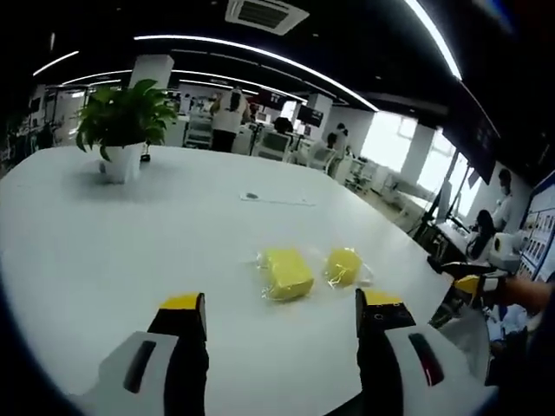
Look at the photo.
Please tell me whether the white table at pixel [129, 234] or pixel [208, 115] is farther from the camera. Format: JSON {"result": "pixel [208, 115]"}
Please tell me whether pixel [247, 244] or pixel [224, 259] is farther from the camera. Format: JSON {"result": "pixel [247, 244]"}
Please tell me whether pixel [289, 237] or pixel [329, 321] is farther from the camera. Format: JSON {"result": "pixel [289, 237]"}
Please tell me whether pixel [297, 52] or pixel [410, 176] is farther from the camera. Format: JSON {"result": "pixel [410, 176]"}
distance from pixel [410, 176] to pixel [208, 115]? (Unit: mm) Format: JSON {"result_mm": 4957}
